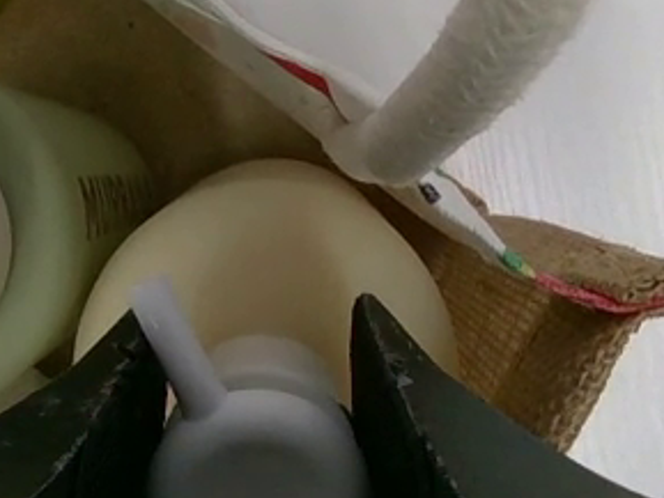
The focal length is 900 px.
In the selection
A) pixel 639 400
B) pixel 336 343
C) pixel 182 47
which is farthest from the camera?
pixel 639 400

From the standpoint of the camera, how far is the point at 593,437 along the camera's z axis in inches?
11.69

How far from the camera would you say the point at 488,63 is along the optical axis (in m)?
0.084

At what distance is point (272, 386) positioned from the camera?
0.119m

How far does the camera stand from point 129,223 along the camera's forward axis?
222 mm

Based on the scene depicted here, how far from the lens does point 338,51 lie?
0.280 metres

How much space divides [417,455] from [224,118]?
0.666 ft

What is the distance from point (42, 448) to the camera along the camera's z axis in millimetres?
85

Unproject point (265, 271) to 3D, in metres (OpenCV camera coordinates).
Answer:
(-0.013, 0.004, 0.169)

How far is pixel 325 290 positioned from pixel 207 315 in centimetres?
2.3

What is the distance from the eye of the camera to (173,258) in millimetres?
171

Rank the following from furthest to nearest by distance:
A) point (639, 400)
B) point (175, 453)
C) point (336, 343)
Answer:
point (639, 400), point (336, 343), point (175, 453)

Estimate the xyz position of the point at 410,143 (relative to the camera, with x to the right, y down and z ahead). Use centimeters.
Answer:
(0.9, -1.3, 11.1)

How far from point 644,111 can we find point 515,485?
0.769ft

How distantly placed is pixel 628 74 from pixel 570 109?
21 mm

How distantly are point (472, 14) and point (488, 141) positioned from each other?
209 mm

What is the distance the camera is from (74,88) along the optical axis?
275 mm

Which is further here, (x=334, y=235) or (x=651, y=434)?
(x=651, y=434)

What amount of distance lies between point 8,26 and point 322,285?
0.526ft

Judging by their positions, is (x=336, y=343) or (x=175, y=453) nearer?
(x=175, y=453)

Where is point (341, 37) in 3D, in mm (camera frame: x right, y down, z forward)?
(3, -66, 279)

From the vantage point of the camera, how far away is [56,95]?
0.901ft

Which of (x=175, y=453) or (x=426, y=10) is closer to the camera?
(x=175, y=453)
